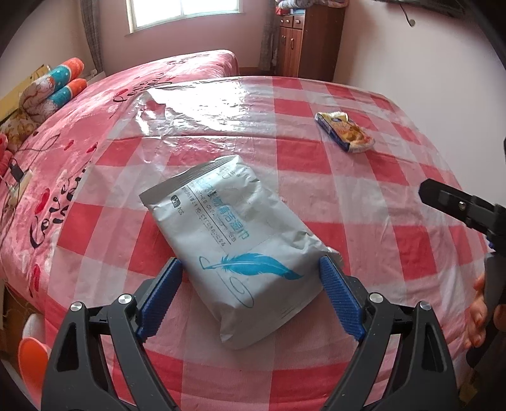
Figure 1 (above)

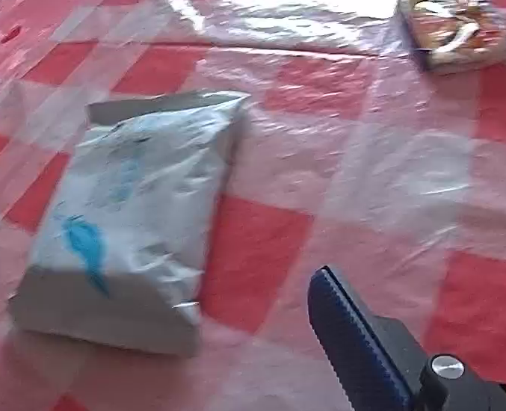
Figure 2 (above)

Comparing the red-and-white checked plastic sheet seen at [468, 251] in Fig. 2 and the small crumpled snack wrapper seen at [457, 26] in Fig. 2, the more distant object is the small crumpled snack wrapper.
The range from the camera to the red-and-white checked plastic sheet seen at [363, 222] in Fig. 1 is 15.1 cm.
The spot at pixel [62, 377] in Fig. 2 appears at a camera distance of 17.0 cm.
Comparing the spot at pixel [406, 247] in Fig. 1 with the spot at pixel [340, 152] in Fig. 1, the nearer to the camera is the spot at pixel [406, 247] in Fig. 1.
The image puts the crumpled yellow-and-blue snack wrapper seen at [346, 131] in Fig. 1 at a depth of 21.0 cm.
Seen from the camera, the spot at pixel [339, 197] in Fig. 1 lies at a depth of 16.5 cm.
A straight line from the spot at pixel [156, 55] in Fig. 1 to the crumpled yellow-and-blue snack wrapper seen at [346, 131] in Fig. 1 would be 269.9 cm long.
